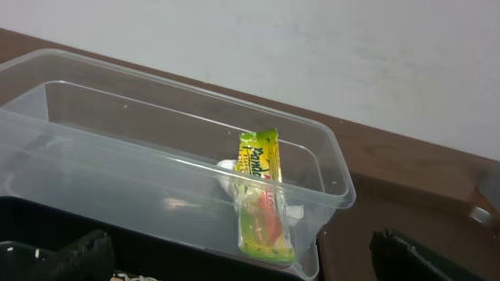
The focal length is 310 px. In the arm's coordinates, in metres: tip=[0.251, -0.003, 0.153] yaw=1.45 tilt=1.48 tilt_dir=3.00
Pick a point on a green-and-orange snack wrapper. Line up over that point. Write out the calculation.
Green-and-orange snack wrapper: at (264, 240)
Spot straight below the gripper: below the image
Offset right in the image ≈ 0.063 m
Offset up in the image ≈ 0.127 m
Image right, in the arm's axes = (cos(yaw), sin(yaw)) = (cos(1.45), sin(1.45)) = (0.121, 0.993)
Image up, in the arm's axes = (-sin(yaw), cos(yaw)) = (-0.993, 0.121)
Move = offset right × image right + offset up × image up = 0.063 × (0.121, 0.993) + 0.127 × (-0.993, 0.121) = (-0.118, 0.078) m
New position = tip + move = (0.251, -0.003) + (-0.118, 0.078) = (0.133, 0.075) m
Length of the move = √((-0.118)² + 0.078²) = 0.141 m
Lined up already (within 0.02 m)? 0.141 ≥ 0.02, so no
